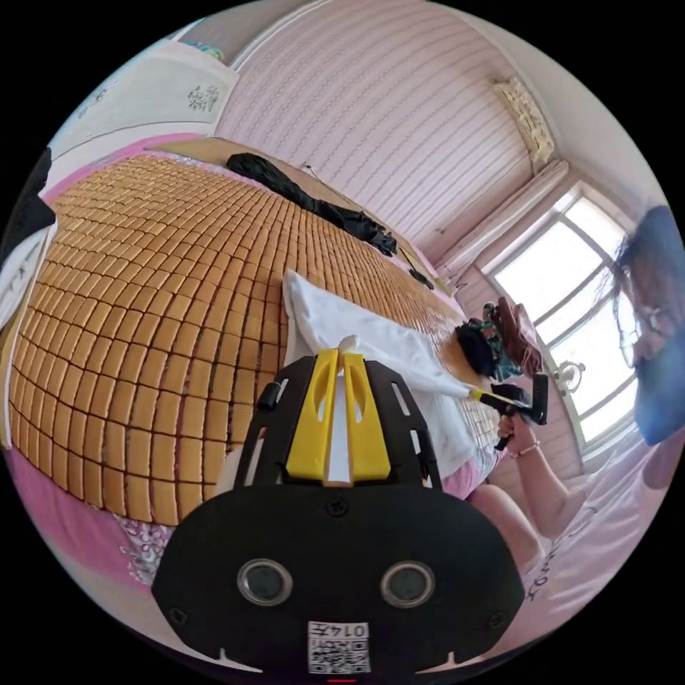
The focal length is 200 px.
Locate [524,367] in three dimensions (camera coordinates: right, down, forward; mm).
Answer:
(853, 85, 725)

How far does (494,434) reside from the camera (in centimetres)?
63.0

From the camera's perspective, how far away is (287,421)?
0.07 metres

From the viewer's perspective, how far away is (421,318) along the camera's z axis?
0.75 metres

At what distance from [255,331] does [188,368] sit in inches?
4.21

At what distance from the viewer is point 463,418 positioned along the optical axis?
20.15 inches

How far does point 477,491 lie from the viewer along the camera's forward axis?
43.6cm

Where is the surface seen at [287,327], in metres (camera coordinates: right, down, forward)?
(-0.091, -0.035, 0.309)

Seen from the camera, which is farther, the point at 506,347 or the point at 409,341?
the point at 506,347

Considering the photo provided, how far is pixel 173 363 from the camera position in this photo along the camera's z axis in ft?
0.58

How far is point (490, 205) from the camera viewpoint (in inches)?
66.71

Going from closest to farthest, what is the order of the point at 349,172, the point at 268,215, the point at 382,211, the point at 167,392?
the point at 167,392
the point at 268,215
the point at 349,172
the point at 382,211

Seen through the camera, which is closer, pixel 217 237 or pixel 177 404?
pixel 177 404

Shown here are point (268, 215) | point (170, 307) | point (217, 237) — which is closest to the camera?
point (170, 307)

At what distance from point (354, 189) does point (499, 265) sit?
1954 millimetres

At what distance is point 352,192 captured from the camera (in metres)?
1.59

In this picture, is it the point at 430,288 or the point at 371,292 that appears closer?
the point at 371,292

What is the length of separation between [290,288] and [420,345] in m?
0.41

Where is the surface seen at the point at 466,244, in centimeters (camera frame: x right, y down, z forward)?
(147.6, -127.0, 198.2)

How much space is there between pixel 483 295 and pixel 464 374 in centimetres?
182.2

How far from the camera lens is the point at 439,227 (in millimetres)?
2004

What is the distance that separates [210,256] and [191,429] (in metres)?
0.29

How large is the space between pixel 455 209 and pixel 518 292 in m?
1.23
